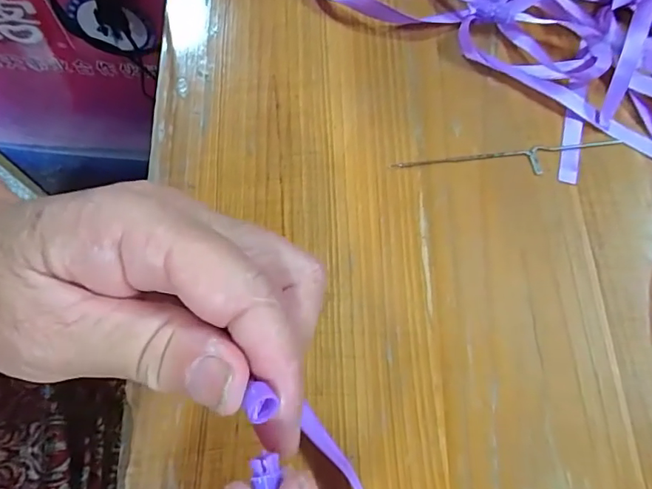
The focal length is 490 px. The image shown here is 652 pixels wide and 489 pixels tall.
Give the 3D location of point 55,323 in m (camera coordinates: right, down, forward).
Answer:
(-0.069, 0.020, 0.126)

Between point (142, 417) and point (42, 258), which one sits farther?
point (142, 417)

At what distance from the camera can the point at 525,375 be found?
0.730ft

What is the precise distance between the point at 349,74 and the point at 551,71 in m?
0.11

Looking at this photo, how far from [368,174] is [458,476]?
0.15 metres

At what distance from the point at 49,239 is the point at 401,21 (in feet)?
0.78

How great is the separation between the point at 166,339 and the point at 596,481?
0.627ft

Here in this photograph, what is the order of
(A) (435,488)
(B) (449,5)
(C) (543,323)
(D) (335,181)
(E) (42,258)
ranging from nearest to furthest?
(E) (42,258)
(A) (435,488)
(C) (543,323)
(D) (335,181)
(B) (449,5)

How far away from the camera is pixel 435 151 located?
262 millimetres

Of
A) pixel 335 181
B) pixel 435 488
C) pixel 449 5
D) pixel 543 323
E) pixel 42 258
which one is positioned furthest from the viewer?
pixel 449 5

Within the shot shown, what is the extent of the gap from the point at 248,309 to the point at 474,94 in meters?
0.21

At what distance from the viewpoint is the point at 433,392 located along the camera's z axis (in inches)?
8.67

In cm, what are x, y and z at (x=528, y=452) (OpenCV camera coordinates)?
(8.7, 9.0, 21.1)

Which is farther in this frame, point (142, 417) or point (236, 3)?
point (236, 3)

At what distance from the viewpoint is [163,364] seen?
130mm

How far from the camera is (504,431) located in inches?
8.44

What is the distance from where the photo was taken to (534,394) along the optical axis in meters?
0.22

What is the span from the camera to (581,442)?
213 millimetres

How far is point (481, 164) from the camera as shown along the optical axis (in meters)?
0.26

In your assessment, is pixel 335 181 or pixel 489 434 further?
pixel 335 181

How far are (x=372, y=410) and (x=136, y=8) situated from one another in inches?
18.97

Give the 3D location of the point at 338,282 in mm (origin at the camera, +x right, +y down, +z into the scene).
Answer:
(6, 18, 237)

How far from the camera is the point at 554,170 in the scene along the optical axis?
26.1 centimetres
